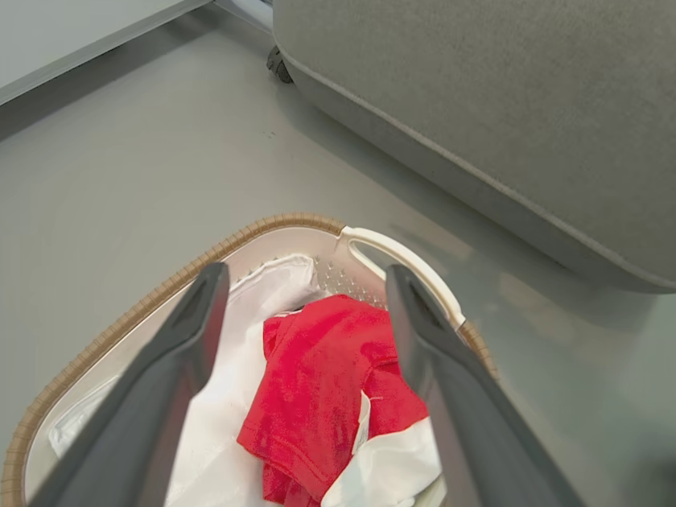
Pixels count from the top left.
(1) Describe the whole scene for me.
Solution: A light-coloured basket with a tan rim and a white handle sits on a smooth grey floor, with red and white fabric inside it. Two blurry dark gripper fingers extend over it from the bottom of the view. A large grey upholstered piece is at the upper right, and a pale flat surface shows at the upper left.
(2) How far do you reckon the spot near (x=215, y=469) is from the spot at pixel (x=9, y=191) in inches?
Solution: About 18.9 inches, straight-line.
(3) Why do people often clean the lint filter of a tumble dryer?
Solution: Built-up lint blocks the airflow, which slows drying and can be a fire risk.
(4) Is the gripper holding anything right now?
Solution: No, its two fingers are open and nothing is gripped between them.
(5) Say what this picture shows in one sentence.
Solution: A gripper's two dark fingers reach over a basket with red and white cloth inside, on a grey floor beside a grey padded piece of furniture.
